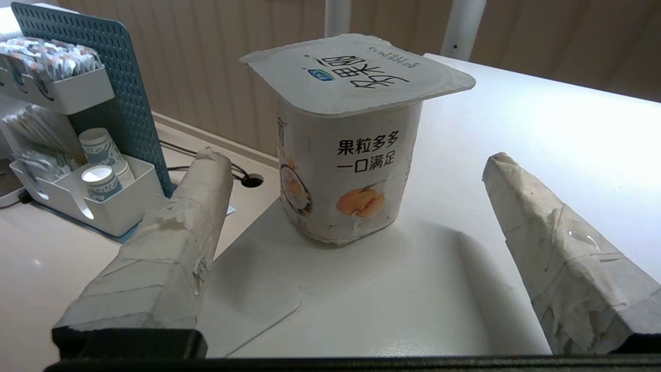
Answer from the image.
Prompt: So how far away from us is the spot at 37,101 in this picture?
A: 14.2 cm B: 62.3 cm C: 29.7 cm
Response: B

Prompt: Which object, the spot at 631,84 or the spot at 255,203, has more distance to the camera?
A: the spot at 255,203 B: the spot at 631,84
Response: A

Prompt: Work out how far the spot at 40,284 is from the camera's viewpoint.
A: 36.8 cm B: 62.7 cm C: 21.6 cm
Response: B

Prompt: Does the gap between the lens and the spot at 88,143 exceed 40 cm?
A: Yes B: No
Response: A

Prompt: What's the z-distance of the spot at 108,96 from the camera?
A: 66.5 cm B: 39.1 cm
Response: A

